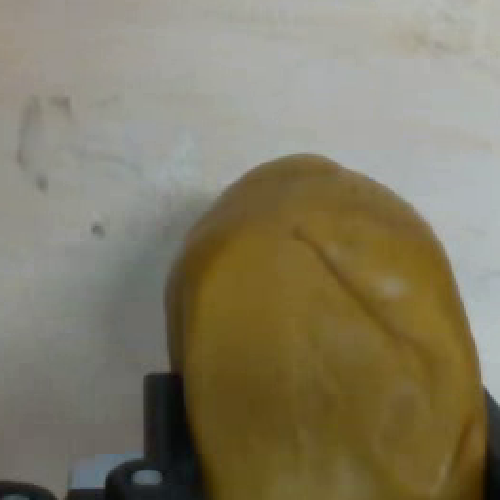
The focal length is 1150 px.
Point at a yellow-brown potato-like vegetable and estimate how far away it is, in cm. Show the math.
Pixel: (322, 341)
Edge pixels: (192, 428), (475, 353)
Size in the image = √((475 - 192)² + (428 - 353)²) = 293 px
Real size ≈ 4.2 cm
Depth = focal length × real size / size in the image = 1150 × 4.2 / 293 = 16.5 cm
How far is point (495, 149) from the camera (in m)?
0.249
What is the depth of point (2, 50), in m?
0.262
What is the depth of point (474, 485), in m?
0.158
